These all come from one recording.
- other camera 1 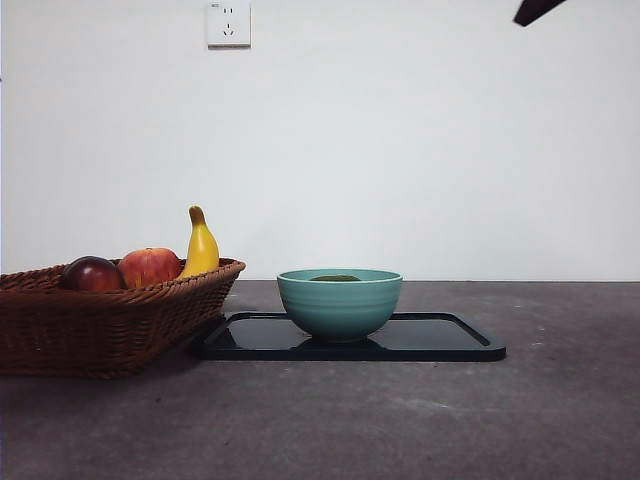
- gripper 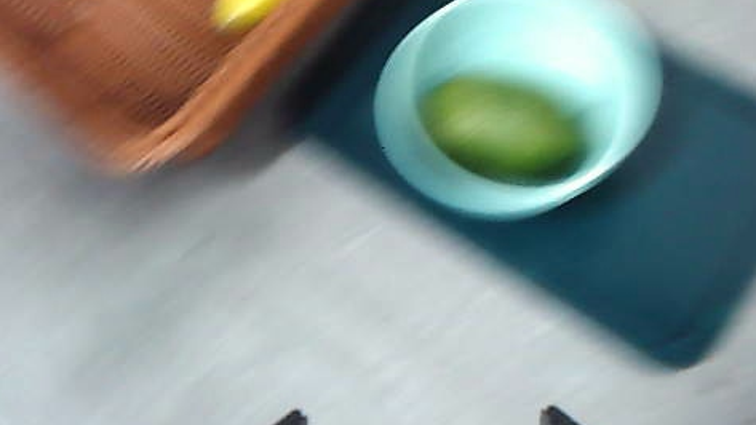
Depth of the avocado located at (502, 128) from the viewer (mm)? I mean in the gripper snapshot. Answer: Approximately 346 mm
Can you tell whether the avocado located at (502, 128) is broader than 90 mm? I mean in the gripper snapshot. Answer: No
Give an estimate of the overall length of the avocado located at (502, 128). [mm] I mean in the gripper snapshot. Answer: Approximately 85 mm
